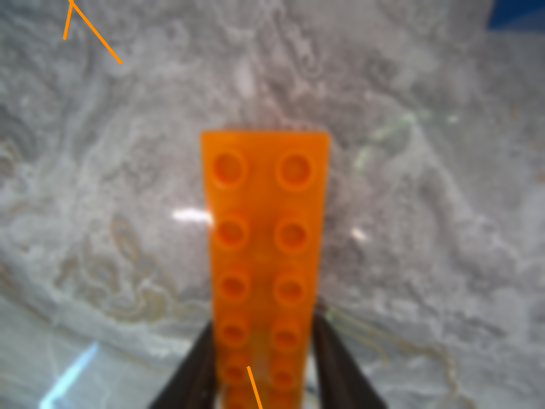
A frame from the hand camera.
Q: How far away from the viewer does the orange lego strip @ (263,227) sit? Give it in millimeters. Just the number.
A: 62
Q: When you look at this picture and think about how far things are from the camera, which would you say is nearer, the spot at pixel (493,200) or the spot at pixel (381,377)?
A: spot at pixel (493,200)
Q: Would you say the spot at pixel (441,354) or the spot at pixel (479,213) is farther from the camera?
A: spot at pixel (441,354)
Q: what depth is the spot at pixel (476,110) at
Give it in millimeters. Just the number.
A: 69
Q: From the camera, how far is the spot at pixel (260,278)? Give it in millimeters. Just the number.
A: 68
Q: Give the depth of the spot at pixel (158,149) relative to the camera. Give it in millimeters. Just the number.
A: 77
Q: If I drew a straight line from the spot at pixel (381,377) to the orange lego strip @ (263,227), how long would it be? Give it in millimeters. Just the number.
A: 94
